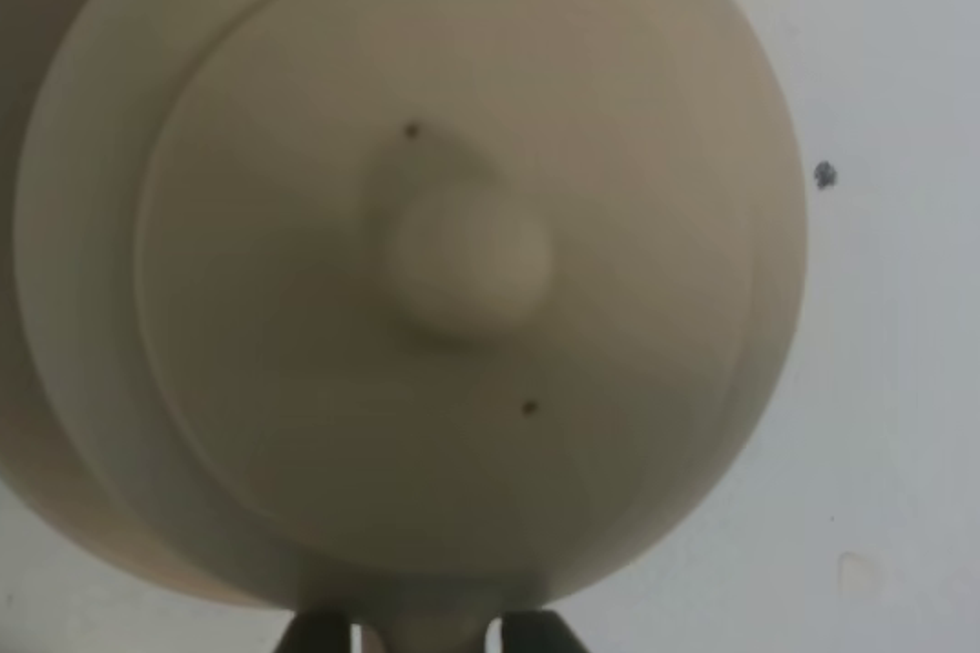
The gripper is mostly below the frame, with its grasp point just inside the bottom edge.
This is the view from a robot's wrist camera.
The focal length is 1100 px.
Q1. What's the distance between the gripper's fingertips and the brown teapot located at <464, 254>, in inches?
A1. 1.7

